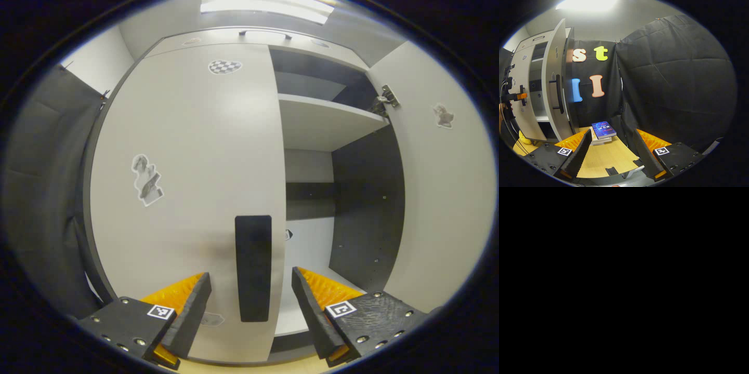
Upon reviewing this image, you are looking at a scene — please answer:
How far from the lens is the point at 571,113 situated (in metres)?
0.440

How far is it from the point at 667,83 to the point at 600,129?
67.5 cm

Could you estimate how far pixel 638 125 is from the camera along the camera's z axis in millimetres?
904

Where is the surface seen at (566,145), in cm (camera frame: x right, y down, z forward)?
(-6.9, 7.6, 6.6)

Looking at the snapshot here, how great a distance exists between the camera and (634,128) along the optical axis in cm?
95.6

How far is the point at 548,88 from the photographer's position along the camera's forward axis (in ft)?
0.573

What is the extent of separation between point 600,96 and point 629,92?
38.3 centimetres

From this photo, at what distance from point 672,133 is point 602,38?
5.136ft

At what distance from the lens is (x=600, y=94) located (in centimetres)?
103.9

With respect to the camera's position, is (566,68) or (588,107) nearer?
(566,68)

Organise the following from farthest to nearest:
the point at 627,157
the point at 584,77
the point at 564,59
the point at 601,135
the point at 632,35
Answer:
1. the point at 584,77
2. the point at 632,35
3. the point at 601,135
4. the point at 627,157
5. the point at 564,59

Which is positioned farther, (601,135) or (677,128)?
(601,135)

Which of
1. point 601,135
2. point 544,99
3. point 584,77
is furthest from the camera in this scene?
point 584,77

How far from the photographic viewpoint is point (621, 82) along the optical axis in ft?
3.546

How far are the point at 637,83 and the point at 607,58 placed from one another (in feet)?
2.017

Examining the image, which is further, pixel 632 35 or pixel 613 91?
pixel 613 91

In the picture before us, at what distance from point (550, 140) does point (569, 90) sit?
0.499 meters

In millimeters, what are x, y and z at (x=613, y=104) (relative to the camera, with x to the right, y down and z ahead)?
(-139, 176, 1101)

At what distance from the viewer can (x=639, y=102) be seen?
0.827 m

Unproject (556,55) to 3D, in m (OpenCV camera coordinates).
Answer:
(-0.259, -0.179, 0.215)

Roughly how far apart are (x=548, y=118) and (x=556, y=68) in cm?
22.8

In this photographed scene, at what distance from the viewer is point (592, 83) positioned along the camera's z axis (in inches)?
38.59

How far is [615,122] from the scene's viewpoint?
1102 mm
